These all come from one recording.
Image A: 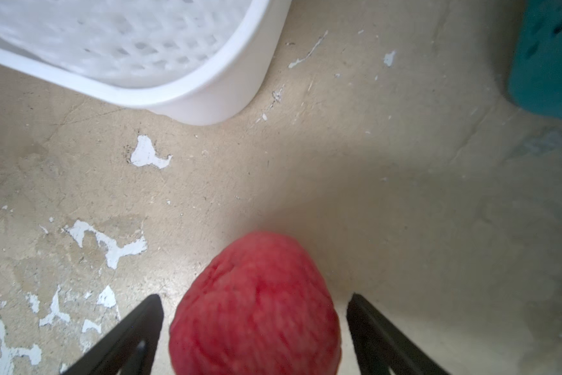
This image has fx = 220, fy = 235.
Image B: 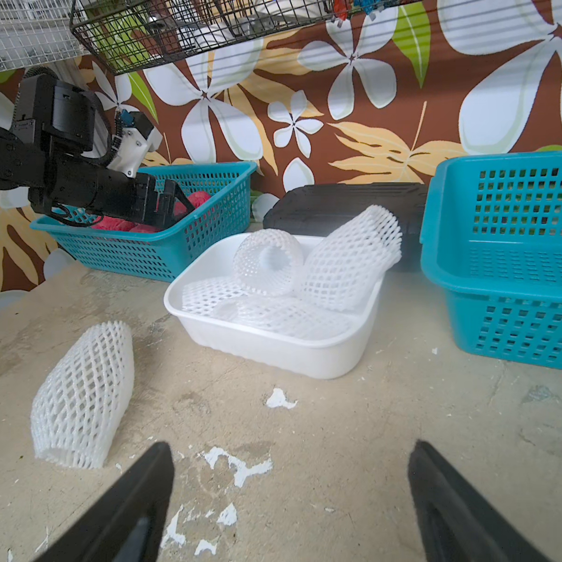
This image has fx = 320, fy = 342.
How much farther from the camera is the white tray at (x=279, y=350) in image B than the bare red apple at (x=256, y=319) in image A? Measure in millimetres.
235 mm
